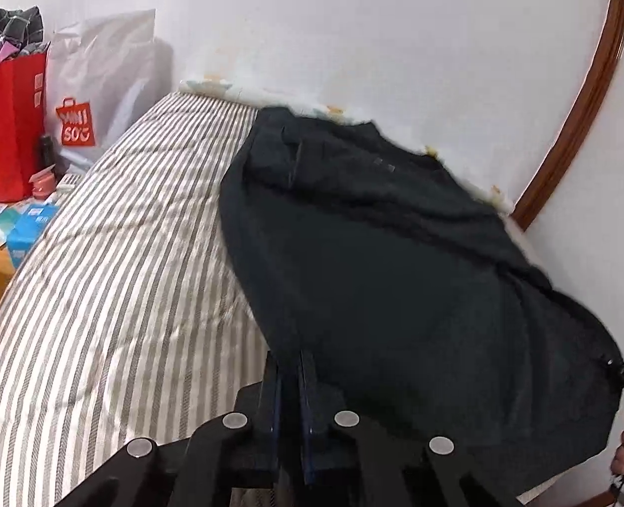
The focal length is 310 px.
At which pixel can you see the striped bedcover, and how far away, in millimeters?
[117, 284], 174 millimeters

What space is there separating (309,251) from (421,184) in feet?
1.053

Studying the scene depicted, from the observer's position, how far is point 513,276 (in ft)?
1.274

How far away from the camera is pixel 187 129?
378mm

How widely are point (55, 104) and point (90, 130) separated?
0.100 meters

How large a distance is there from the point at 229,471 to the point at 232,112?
1.742ft

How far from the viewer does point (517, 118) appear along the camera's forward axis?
0.627 m

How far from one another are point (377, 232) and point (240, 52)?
457 mm

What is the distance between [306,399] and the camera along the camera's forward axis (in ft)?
0.274

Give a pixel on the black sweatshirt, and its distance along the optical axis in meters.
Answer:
[391, 259], 0.303 meters

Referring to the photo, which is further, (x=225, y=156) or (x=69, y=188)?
(x=69, y=188)

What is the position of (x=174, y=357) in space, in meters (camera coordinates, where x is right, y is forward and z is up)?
(-0.079, 0.157, -0.059)

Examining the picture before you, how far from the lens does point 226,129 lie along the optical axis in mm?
417

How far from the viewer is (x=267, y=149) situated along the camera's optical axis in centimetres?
33.9

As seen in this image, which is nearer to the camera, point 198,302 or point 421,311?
point 198,302

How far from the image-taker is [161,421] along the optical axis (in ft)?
0.415

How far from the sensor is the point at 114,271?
0.180m

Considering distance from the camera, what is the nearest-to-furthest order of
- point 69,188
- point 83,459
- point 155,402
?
point 83,459 → point 155,402 → point 69,188

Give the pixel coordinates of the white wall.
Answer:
[342,10]

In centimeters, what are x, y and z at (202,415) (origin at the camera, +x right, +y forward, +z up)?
(-5.7, 14.0, -8.6)

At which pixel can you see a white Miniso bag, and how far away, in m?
(102, 84), 0.371 m
